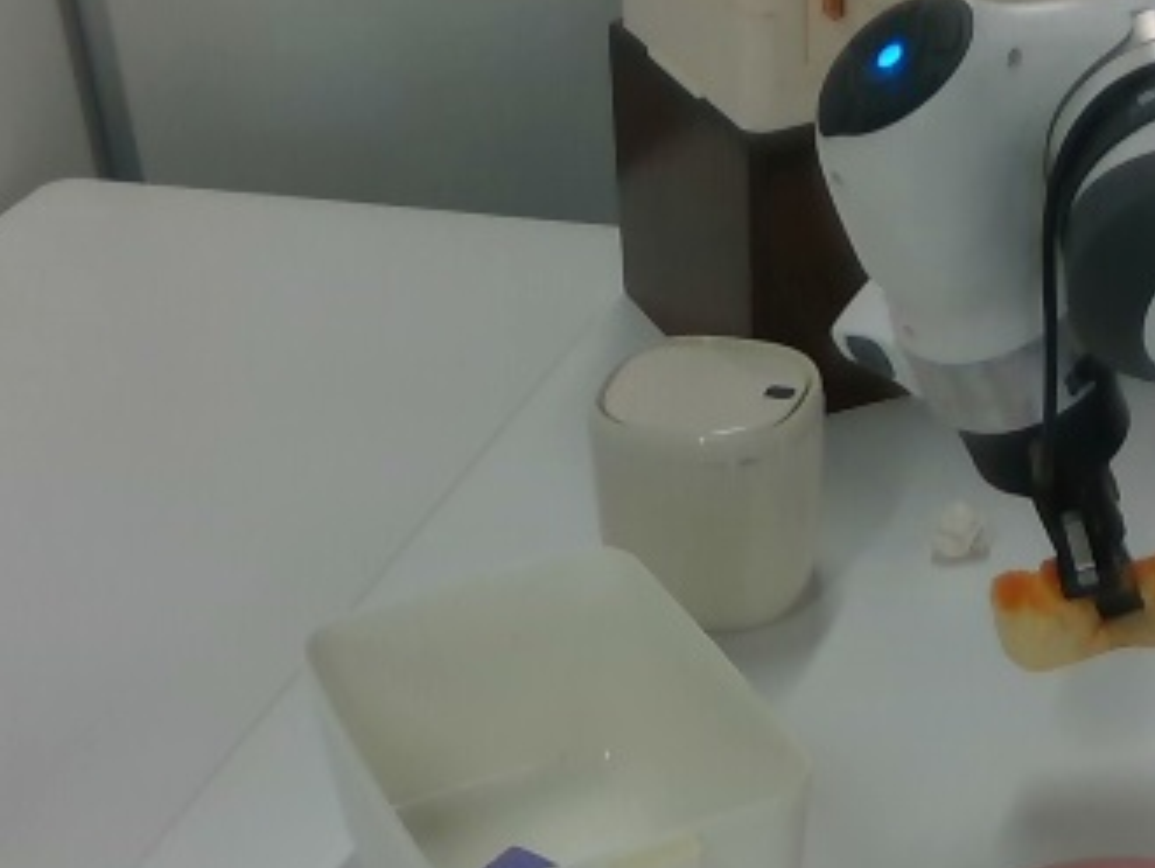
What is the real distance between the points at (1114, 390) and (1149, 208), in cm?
20.1
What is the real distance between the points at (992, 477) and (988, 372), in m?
0.087
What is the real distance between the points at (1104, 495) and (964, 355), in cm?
13.9
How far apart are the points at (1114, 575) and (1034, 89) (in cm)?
24.7
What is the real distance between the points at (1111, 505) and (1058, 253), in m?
0.161
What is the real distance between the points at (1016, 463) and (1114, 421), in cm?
4.8
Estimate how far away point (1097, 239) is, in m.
0.781
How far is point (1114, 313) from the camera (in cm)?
78.7
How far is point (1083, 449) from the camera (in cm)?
95.4
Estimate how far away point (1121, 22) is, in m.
0.820
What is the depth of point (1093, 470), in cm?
96.5
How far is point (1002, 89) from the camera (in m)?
0.817
